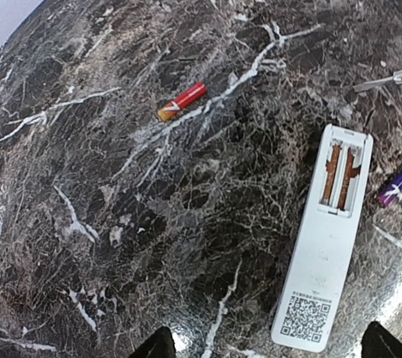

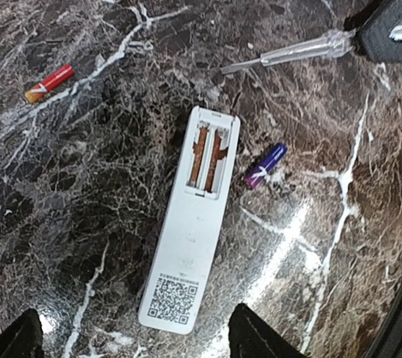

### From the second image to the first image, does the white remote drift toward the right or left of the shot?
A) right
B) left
A

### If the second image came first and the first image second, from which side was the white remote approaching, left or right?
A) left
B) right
A

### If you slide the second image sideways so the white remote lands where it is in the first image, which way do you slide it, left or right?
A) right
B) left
A

